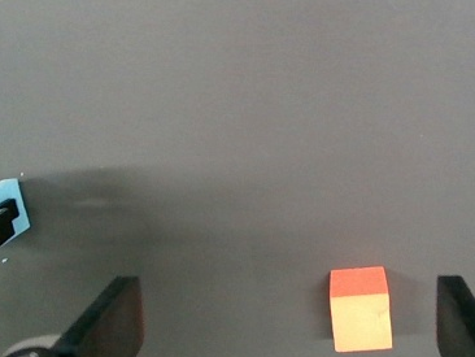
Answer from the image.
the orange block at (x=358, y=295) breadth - 6 centimetres
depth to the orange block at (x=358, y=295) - 52 centimetres
